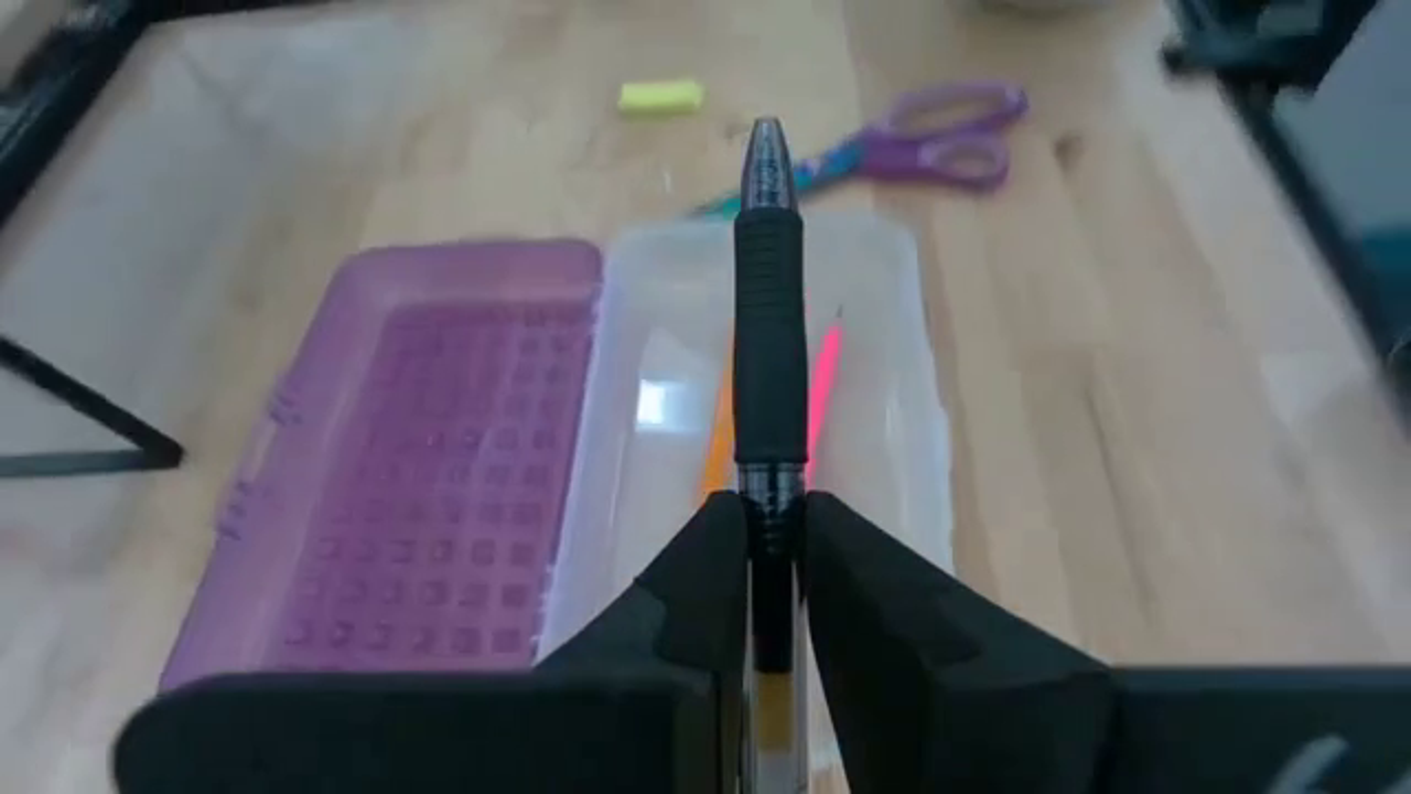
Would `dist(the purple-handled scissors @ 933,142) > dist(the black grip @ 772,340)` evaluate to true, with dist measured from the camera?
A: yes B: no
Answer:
A
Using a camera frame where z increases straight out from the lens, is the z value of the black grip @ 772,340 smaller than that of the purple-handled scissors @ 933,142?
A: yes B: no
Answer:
A
